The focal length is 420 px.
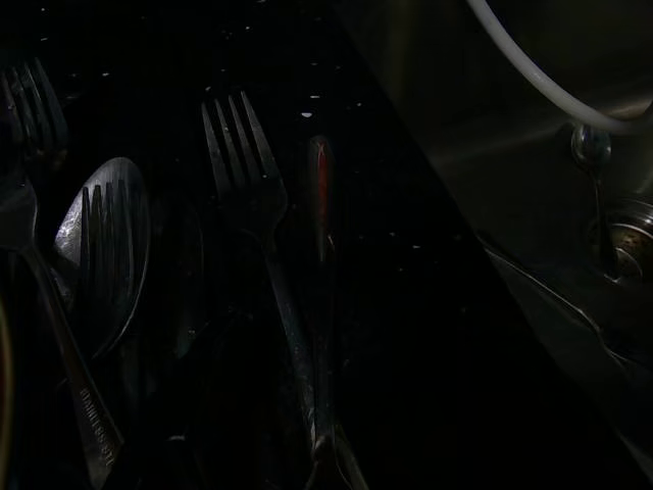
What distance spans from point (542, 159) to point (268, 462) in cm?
41.6

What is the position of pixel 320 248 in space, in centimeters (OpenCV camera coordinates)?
(-0.2, 0.1, 11.5)

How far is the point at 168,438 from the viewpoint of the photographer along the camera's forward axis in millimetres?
62

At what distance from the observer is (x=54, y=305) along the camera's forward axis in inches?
4.08

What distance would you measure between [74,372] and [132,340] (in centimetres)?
1.4

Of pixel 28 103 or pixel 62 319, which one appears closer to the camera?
pixel 62 319

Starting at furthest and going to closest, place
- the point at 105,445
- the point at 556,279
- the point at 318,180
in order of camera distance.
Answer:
the point at 556,279 → the point at 318,180 → the point at 105,445

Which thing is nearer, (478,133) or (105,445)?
(105,445)

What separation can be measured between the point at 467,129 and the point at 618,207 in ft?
0.570

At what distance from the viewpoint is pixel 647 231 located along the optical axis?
393 mm

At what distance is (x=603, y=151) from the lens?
419 mm

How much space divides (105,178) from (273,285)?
0.061 meters

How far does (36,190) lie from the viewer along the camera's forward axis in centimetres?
12.0

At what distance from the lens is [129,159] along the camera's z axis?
0.423 ft

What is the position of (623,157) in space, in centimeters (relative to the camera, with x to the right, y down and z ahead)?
(30.3, -9.0, 41.8)

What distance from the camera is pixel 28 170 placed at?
0.404ft

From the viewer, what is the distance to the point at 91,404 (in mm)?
90

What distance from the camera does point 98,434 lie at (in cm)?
8.6

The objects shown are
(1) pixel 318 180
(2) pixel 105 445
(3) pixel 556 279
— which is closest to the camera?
(2) pixel 105 445

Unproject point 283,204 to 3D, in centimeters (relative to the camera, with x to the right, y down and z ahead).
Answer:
(-1.3, -1.2, 12.3)

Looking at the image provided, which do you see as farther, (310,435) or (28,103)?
(28,103)

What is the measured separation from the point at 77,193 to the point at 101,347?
0.156 ft

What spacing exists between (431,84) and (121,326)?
1.024 feet
